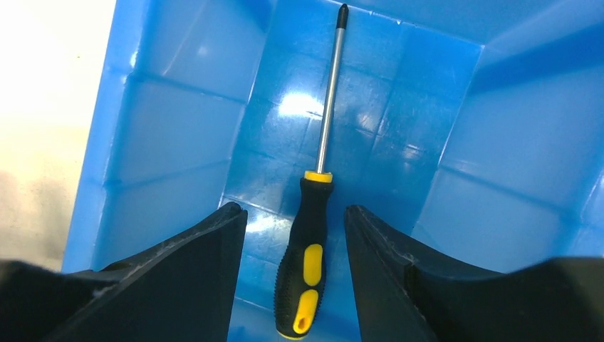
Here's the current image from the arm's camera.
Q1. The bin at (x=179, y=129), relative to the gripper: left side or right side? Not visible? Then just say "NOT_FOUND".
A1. left

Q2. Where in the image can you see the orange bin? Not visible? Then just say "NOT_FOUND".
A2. NOT_FOUND

